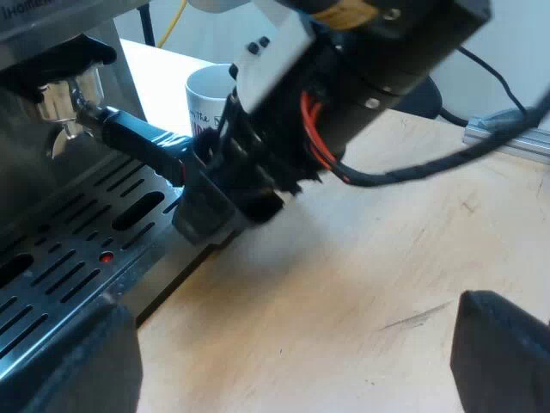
(1) Determine whether the metal holder at (61, 101) is located at a distance greater than 18 centimetres from the camera. Yes or no?
Solution: Yes
(2) Tell me the distance between the drip tray at (69, 258) and the metal holder at (61, 101). Report lengths in cm.
Solution: About 12.2 centimetres
(3) In this photo, does the surface at (520, 59) lie less than 300 centimetres from the point the shot was taken from? Yes or no?
Solution: Yes
(4) Could you estimate how far the surface at (257, 168) is from the camera (cm)?
Solution: About 27.8 centimetres
(5) Give the depth of the drip tray at (69, 258) relative to the camera. Report lengths in cm.
Solution: About 40.6 centimetres
